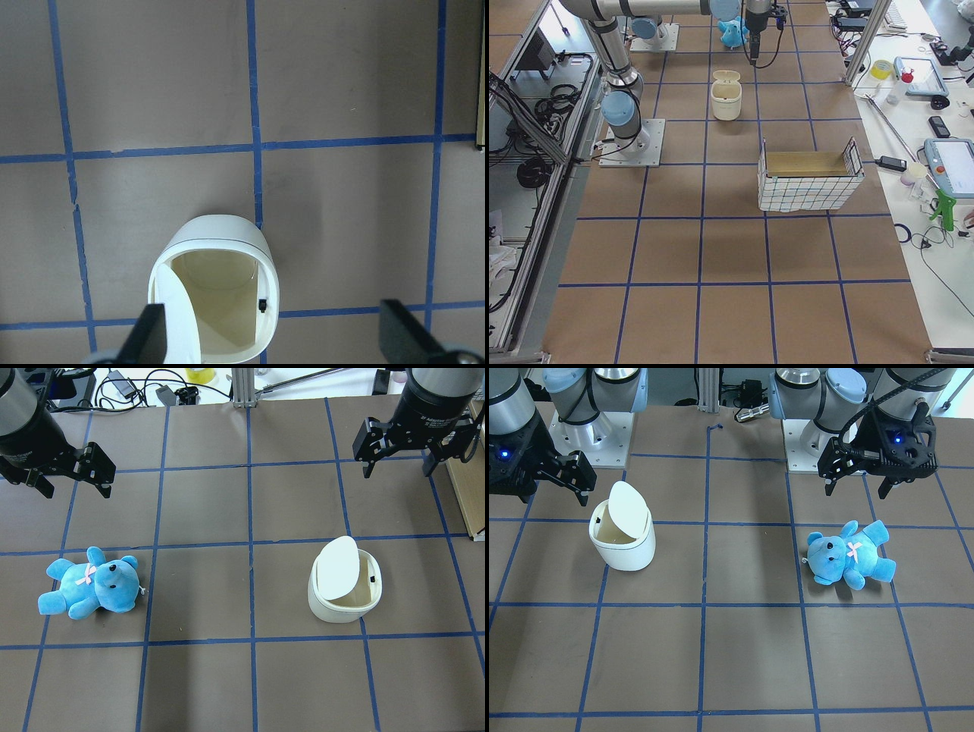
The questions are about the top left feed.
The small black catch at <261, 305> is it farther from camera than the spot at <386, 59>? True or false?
False
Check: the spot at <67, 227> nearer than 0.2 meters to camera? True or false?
False
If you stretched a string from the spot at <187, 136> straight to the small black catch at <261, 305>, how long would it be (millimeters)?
227 millimeters
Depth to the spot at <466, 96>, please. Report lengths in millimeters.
445 millimeters
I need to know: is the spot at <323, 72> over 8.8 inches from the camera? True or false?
True
